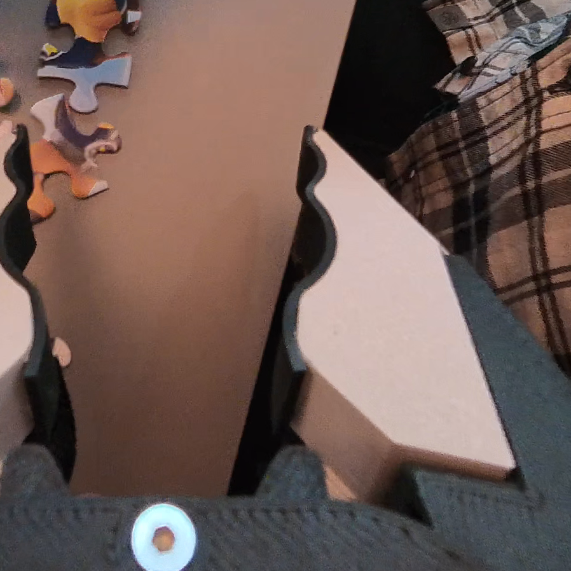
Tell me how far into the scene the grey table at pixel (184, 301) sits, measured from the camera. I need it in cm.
Around 16.9 cm

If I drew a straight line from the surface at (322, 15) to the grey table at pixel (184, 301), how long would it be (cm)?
Around 11.7 cm

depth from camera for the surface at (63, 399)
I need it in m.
Around 0.159 m

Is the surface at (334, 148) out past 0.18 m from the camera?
Nope

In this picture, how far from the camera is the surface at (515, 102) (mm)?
Around 253 mm

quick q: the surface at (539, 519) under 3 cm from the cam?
Nope

